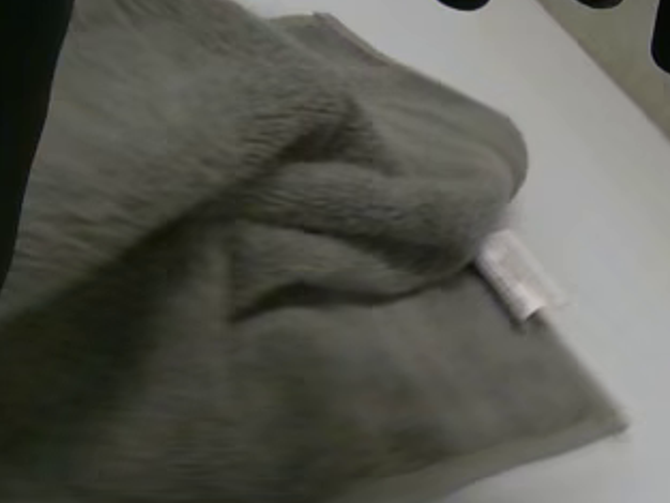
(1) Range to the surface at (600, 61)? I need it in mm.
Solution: 787 mm
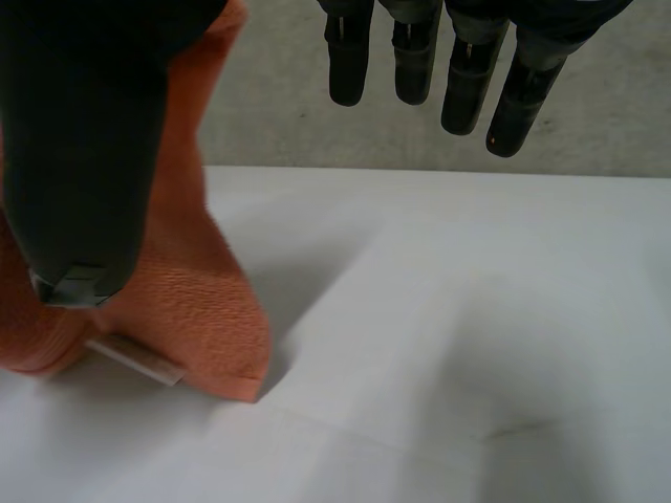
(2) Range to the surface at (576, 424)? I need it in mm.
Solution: 225 mm
